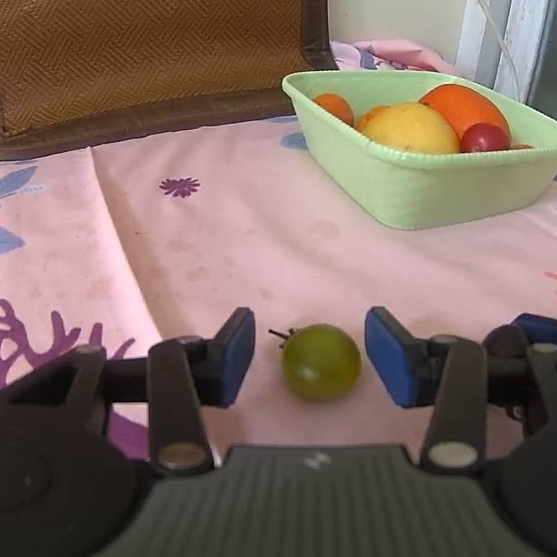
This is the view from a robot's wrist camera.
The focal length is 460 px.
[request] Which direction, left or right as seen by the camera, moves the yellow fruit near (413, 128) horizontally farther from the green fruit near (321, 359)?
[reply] right
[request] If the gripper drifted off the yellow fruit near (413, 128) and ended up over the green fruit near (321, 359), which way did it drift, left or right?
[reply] left
